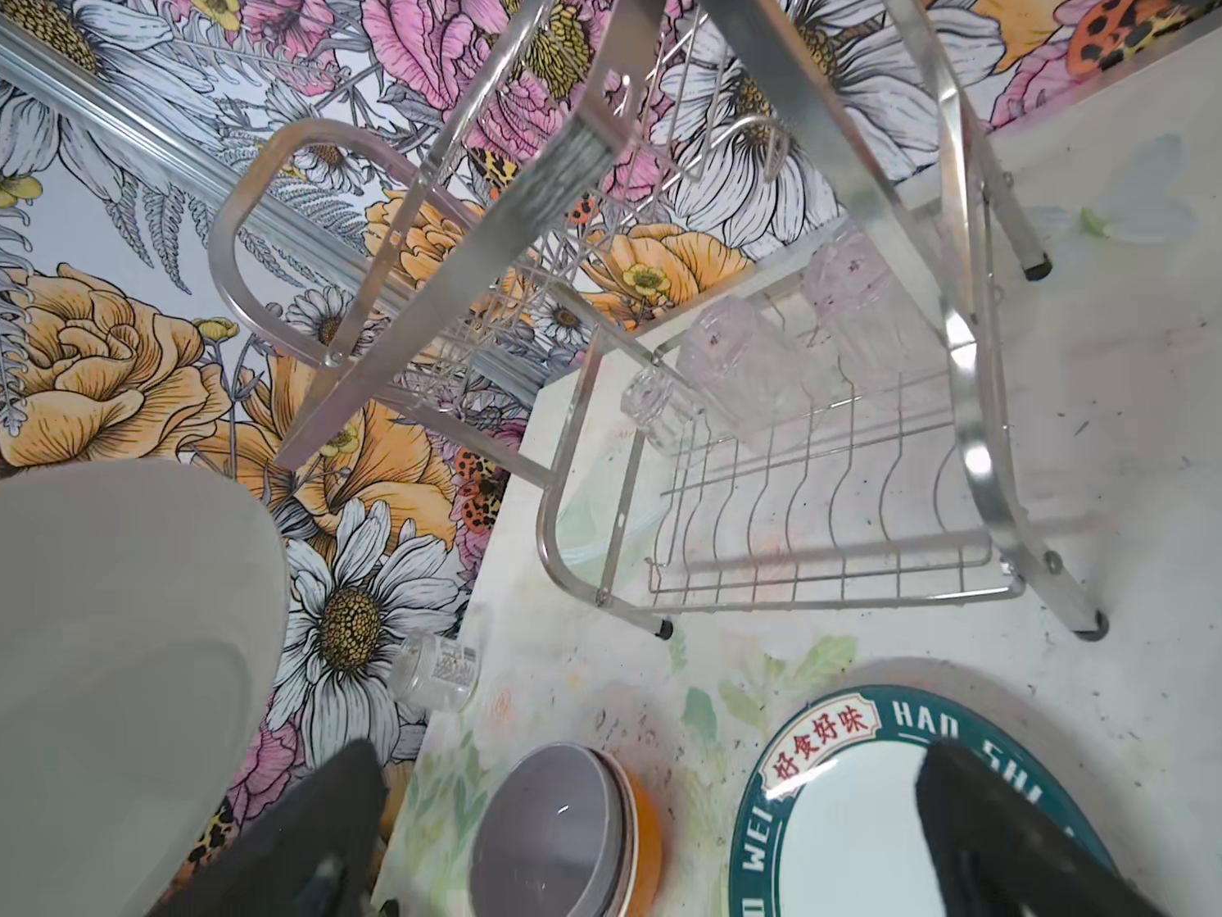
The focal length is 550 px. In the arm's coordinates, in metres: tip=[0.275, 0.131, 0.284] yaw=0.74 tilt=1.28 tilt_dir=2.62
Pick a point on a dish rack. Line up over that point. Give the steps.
Dish rack: at (887, 471)
Spot straight below the gripper: (1084, 865)
Offset right in the image: about -0.028 m
Offset up in the image: about 0.223 m
Image right, in the arm's axes = (cos(yaw), sin(yaw)) = (cos(0.74), sin(0.74)) = (0.738, 0.674)
Image up, in the arm's axes = (-sin(yaw), cos(yaw)) = (-0.674, 0.738)
Move = offset right * image right + offset up * image up = -0.028 * (0.738, 0.674) + 0.223 * (-0.674, 0.738) = (-0.171, 0.146) m
Goal = tip + move = (0.275, 0.131) + (-0.171, 0.146) = (0.104, 0.277) m
Distance to move = sqrt((-0.171)^2 + 0.146^2) = 0.225 m
Lined up to begin with (within 0.02 m)? 0.225 >= 0.02, so no
